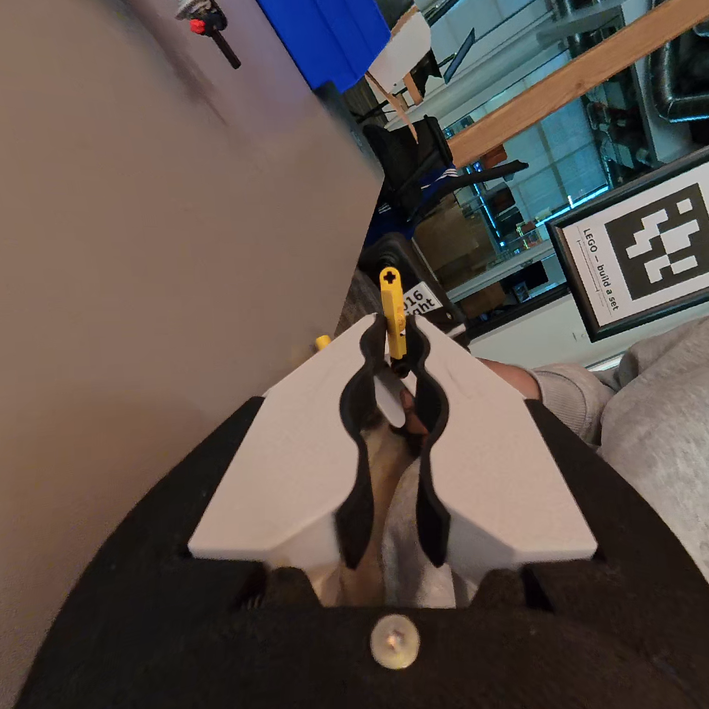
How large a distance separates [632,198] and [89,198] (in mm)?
802

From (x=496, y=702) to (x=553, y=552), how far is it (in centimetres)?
2.4

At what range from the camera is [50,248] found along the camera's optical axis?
5.17 inches

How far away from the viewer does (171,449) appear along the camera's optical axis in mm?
134

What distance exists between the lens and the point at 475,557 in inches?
2.63

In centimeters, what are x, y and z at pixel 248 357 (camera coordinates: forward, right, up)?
(18.3, -4.4, -0.2)

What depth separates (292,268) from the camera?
25.5 centimetres

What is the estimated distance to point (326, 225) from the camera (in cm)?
33.5

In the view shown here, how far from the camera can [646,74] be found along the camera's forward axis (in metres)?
3.274

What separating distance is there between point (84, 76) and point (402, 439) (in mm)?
247

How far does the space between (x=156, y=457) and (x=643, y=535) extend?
12.4cm

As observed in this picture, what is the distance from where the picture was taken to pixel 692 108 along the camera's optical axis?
292.3cm

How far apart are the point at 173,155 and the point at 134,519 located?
0.181m

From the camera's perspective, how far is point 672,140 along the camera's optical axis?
351.1 cm

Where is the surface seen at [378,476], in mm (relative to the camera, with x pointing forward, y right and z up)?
(253, 17, -75)

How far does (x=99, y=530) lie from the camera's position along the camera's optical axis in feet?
0.356

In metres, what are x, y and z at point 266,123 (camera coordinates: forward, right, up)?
(0.317, -0.062, 0.170)

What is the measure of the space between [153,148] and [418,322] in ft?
0.487
